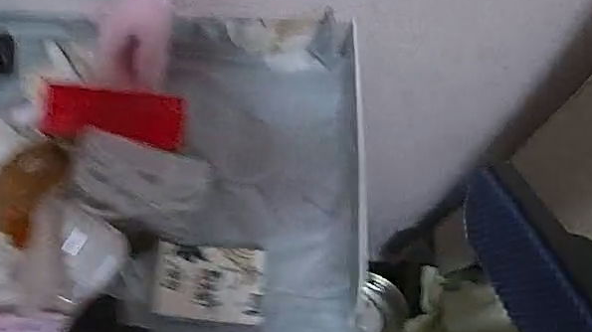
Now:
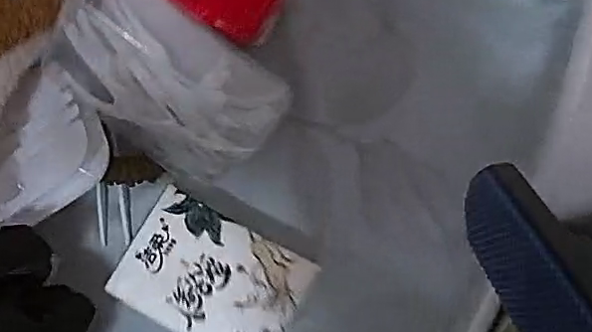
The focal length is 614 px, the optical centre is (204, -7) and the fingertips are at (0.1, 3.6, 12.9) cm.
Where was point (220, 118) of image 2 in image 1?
[177, 195]
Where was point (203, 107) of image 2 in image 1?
[166, 192]
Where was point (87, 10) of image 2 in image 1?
[82, 163]
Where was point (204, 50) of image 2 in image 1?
[157, 162]
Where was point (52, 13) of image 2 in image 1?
[62, 171]
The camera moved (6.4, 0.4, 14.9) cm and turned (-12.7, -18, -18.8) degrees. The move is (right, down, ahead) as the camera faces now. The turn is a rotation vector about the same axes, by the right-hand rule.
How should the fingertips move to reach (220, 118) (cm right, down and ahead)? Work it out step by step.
Match in image 1: (177, 195)
Lens distortion: small
Without the rotation = (177, 195) rotated by (12.7, 18, 18.8) degrees = (327, 69)
Parallax in x = 327 - 220 = 107 px
Pixels from centre = 327 - 204 = 123 px
Depth = (focal length × move right - pixels from centre × move ahead) / parallax = (614 × 6.4 - 123 × 14.9) / 107 = (3929.6 - 1832.7) / 107 = 2096.9 / 107 = 19.6 cm
Right of the camera = (x - centre x) × depth / focal length = (220 - 204) × 19.6 / 614 = 0.5 cm
Down from the camera = (y - centre y) × depth / focal length = (118 - (-7)) × 19.6 / 614 = 4.0 cm
From the fingertips = (right, down, depth) - fingertips = (0.5, 4.0, 19.6) - (0.1, 3.6, 12.9) = (0.4, 0.4, 6.7) cm
Between the fingers? no
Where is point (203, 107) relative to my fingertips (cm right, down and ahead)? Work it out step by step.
Match in image 1: (166, 192)
Lens distortion: small
Without the rotation = (166, 192) rotated by (12.7, 18, 18.8) degrees = (317, 62)
Parallax in x = 317 - 203 = 114 px
Pixels from centre = 317 - 204 = 113 px
Depth = (focal length × move right - pixels from centre × move ahead) / parallax = (614 × 6.4 - 113 × 14.9) / 114 = (3929.6 - 1683.7) / 114 = 2245.9 / 114 = 19.7 cm
Right of the camera = (x - centre x) × depth / focal length = (203 - 204) × 19.7 / 614 = 0.0 cm
Down from the camera = (y - centre y) × depth / focal length = (107 - (-7)) × 19.7 / 614 = 3.7 cm
From the fingertips = (right, down, depth) - fingertips = (0.0, 3.7, 19.7) - (0.1, 3.6, 12.9) = (-0.1, 0.1, 6.8) cm
Between the fingers? no
